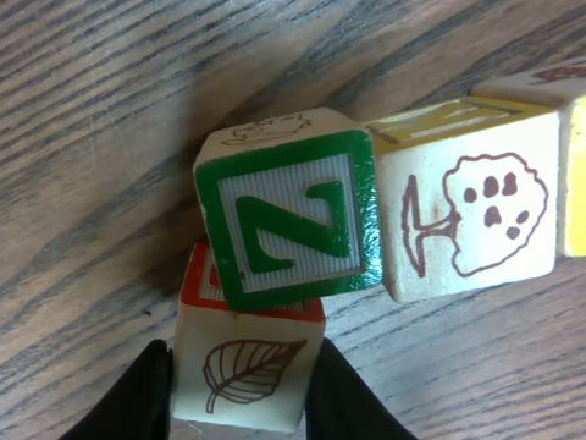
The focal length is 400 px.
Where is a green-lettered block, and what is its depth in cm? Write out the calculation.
Pixel: (286, 165)
Edge pixels: (207, 224), (375, 192)
Apparent size = √((375 − 207)² + (224 − 192)²) = 171 px
True size ≈ 2.9 cm
Distance = focal length × true size ÷ apparent size = 400 × 2.9 ÷ 171 = 6.8 cm
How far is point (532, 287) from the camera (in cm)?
10.7
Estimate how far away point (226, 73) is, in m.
0.09
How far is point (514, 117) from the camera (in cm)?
6.5
